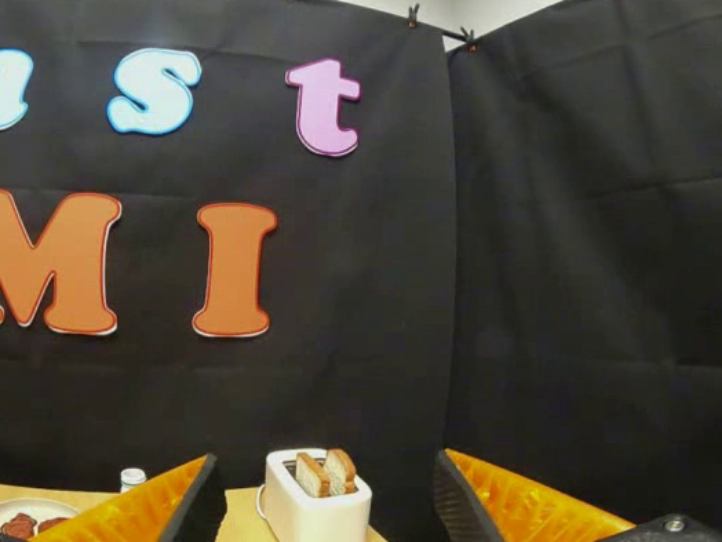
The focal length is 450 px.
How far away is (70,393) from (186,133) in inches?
25.78

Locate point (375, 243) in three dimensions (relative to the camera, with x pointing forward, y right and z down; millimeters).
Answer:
(1002, 33, -71)

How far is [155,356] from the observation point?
0.796 meters

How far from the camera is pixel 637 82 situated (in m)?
0.715

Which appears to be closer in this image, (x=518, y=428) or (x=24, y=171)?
(x=24, y=171)

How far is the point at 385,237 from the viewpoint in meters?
1.011

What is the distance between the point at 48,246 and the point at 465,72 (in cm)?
117.4

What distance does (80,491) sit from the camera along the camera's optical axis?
2.150ft

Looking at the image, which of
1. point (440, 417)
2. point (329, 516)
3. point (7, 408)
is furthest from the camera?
point (440, 417)

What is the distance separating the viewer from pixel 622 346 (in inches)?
28.21

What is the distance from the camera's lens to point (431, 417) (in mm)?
1062

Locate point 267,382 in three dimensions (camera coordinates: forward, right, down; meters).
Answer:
(0.901, -0.195, 0.272)

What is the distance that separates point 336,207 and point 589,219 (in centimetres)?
54.5

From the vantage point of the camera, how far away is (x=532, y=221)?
92.5 centimetres

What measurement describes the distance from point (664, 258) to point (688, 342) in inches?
7.03

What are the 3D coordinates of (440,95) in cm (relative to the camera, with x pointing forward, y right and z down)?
(108.5, 22.0, -52.7)

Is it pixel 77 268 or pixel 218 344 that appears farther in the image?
pixel 218 344

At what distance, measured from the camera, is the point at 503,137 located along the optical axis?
1.012 metres

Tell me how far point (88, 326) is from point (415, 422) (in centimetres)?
79.7

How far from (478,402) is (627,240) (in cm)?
51.8

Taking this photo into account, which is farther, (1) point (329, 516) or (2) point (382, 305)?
(2) point (382, 305)

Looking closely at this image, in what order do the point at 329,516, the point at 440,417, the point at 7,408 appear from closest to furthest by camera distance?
the point at 329,516 < the point at 7,408 < the point at 440,417

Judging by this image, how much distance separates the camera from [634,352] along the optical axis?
693 mm
